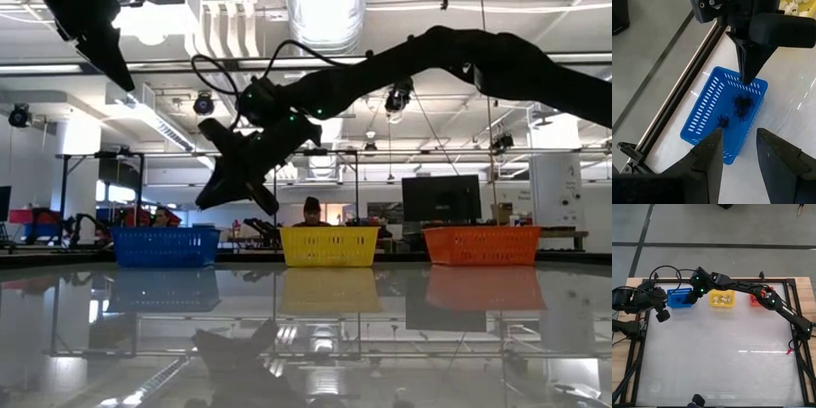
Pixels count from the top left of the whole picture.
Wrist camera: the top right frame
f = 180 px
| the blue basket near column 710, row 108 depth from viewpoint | 382 mm |
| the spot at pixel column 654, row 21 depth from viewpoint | 2039 mm |
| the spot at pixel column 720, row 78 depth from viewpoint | 376 mm |
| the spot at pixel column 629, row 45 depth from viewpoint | 2063 mm |
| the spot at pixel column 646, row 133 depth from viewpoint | 429 mm |
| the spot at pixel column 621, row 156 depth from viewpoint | 1601 mm |
